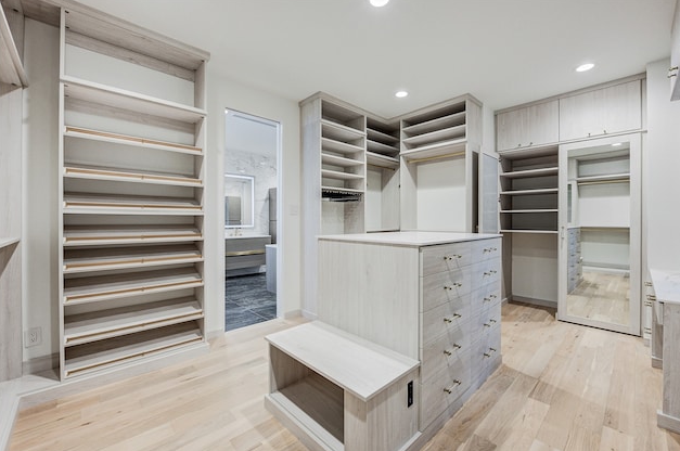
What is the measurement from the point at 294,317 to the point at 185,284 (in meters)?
1.44

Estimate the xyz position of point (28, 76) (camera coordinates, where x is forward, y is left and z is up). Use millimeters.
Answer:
(2109, 2178, 1043)

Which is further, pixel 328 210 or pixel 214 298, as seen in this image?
pixel 328 210

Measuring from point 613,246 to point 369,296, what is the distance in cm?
302

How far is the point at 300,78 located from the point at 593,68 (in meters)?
2.82

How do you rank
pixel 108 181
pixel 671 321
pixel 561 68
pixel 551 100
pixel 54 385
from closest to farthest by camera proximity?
pixel 671 321
pixel 54 385
pixel 108 181
pixel 561 68
pixel 551 100

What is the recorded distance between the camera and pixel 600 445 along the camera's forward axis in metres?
1.58

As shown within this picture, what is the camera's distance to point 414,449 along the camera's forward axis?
1.51m

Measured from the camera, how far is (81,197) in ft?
7.33

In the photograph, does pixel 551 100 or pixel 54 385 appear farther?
pixel 551 100

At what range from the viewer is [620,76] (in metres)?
3.00

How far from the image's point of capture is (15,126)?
2053 mm

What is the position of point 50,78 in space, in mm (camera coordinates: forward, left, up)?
(2181, 2096, 1063)

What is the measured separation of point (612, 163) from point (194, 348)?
14.6ft

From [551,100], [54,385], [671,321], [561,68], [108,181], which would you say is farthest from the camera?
[551,100]

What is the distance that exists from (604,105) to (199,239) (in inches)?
168

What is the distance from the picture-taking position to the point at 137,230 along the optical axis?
2475mm

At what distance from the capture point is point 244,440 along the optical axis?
1.62m

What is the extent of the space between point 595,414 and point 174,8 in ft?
12.4

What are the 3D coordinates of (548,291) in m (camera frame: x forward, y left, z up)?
(4.01, -2.77, -0.87)

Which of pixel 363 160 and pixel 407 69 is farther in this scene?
pixel 363 160

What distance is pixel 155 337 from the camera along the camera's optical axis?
259 centimetres

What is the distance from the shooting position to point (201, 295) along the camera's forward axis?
2.67m
